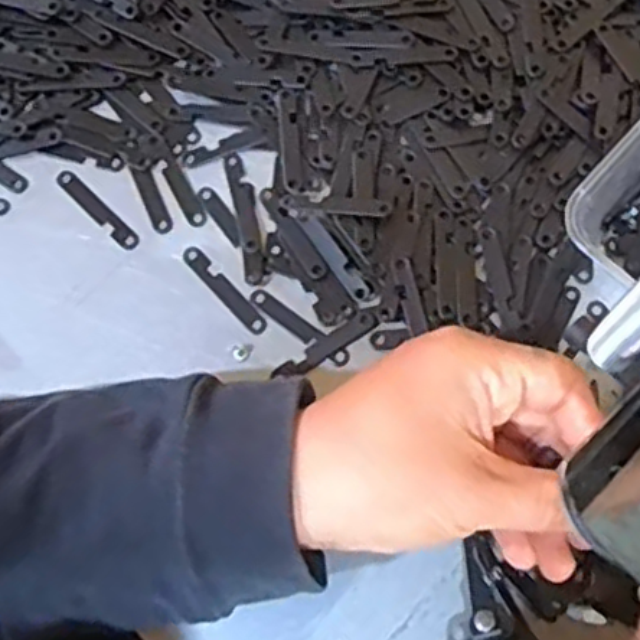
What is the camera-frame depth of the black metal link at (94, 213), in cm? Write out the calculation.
Edges: (59, 173), (136, 247)
Real size across the view ≈ 4.9 cm
Apparent size = √((136 − 59)² + (247 − 173)²) = 107 px
Focal length ≈ 860 px
Distance from the camera = focal length × real size ÷ apparent size = 860 × 4.9 ÷ 107 = 39.4 cm
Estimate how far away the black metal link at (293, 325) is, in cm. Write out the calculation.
Edges: (258, 290), (318, 345)
Real size across the view ≈ 3.6 cm
Apparent size = √((318 − 258)² + (345 − 290)²) = 81 px
Distance from the camera = focal length × real size ÷ apparent size = 860 × 3.6 ÷ 81 = 38.2 cm
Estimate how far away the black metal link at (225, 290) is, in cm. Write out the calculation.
Edges: (186, 250), (263, 331)
Real size across the view ≈ 5.0 cm
Apparent size = √((263 − 186)² + (331 − 250)²) = 112 px
Distance from the camera = focal length × real size ÷ apparent size = 860 × 5.0 ÷ 112 = 38.4 cm
